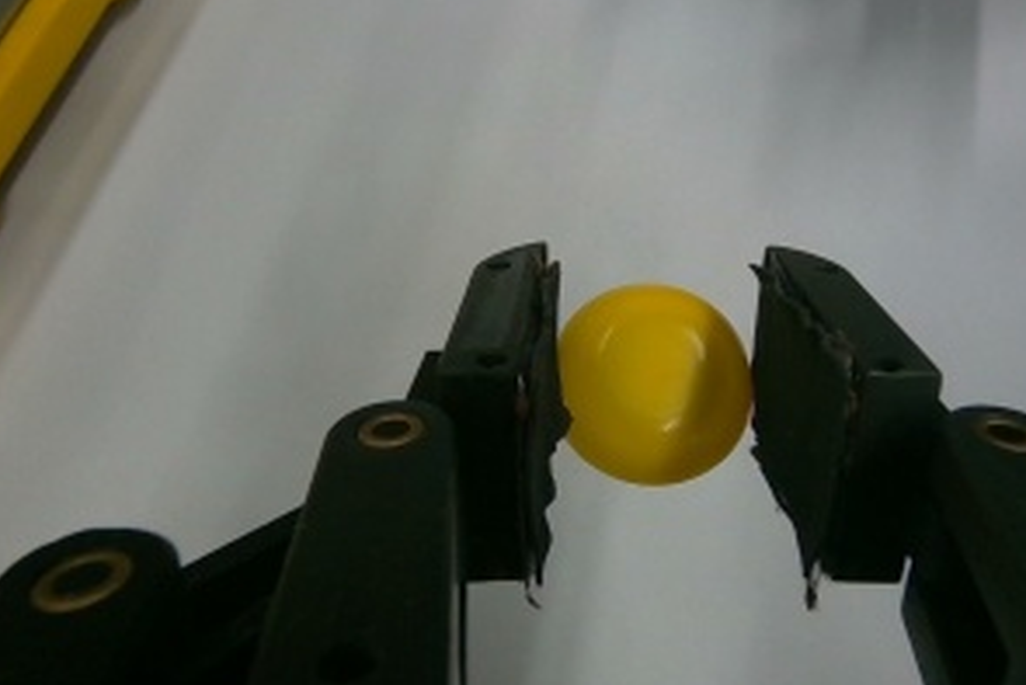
Q: What's the grasp width for the small yellow disc at pixel (652, 363) (millimetres)? Return JSON.
A: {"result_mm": 23}
Q: i need the depth for the small yellow disc at pixel (652, 363)
(in millimetres) Return JSON.
A: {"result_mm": 91}
